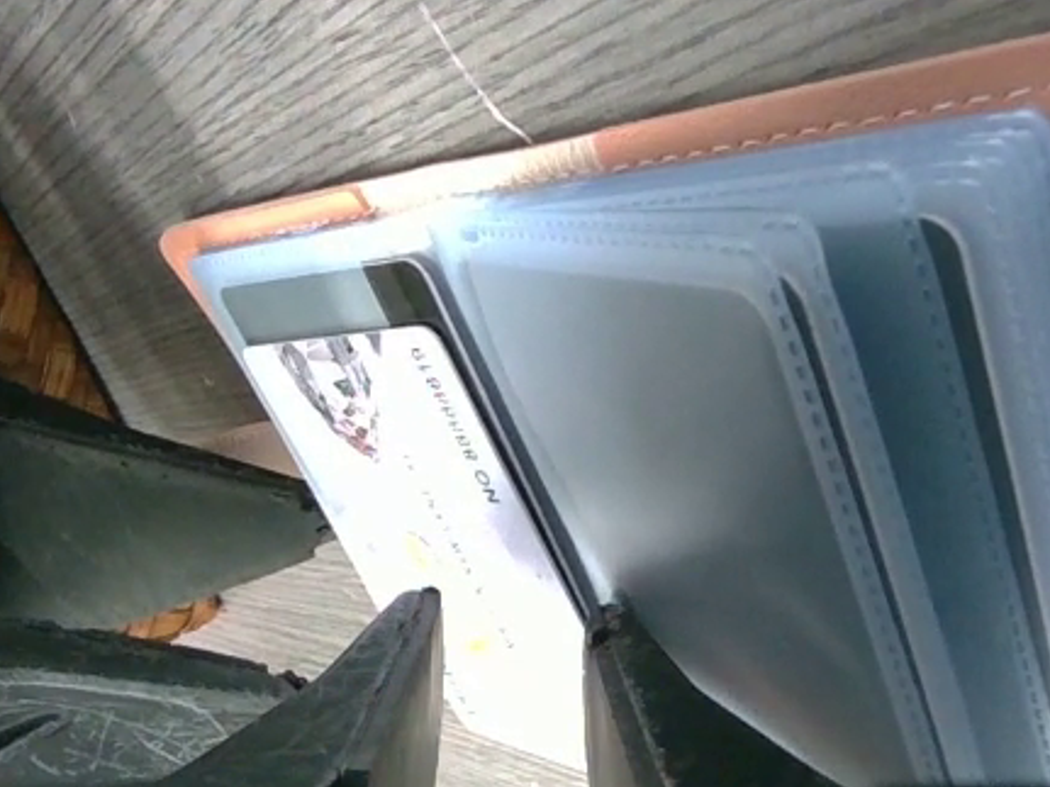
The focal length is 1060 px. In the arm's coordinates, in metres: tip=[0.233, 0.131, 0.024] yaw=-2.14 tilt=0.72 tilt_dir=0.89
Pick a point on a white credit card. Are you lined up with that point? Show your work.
White credit card: at (366, 400)
Where the gripper would land, going straight down: (538, 590)
Gap right in the picture ≈ -0.032 m
Gap up in the picture ≈ 0.017 m
Picture right, in the arm's axes = (cos(yaw), sin(yaw)) = (cos(-2.14), sin(-2.14)) = (-0.539, -0.842)
Picture up, in the arm's axes = (-sin(yaw), cos(yaw)) = (0.842, -0.539)
Move = gap right × picture right + gap up × picture up = -0.032 × (-0.539, -0.842) + 0.017 × (0.842, -0.539) = (0.032, 0.018) m
Target = tip + move = (0.233, 0.131) + (0.032, 0.018) = (0.265, 0.149) m
Distance to move = √(0.032² + 0.018²) = 0.037 m
Lined up (within 0.02 m)? 0.037 ≥ 0.02, so no
